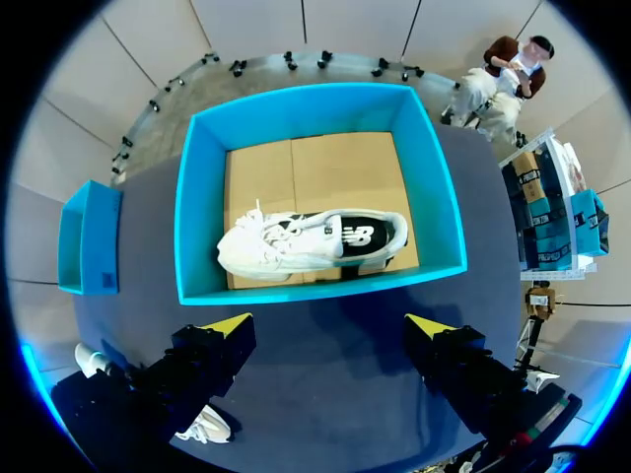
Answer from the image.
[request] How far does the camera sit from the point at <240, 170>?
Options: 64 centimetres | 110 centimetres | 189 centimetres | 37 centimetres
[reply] 37 centimetres
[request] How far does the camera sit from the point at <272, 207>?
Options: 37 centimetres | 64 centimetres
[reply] 37 centimetres
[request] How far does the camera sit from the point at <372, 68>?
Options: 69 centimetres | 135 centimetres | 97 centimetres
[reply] 135 centimetres
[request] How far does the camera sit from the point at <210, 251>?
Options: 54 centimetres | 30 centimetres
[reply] 30 centimetres
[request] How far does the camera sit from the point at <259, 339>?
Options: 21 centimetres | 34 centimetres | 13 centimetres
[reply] 34 centimetres
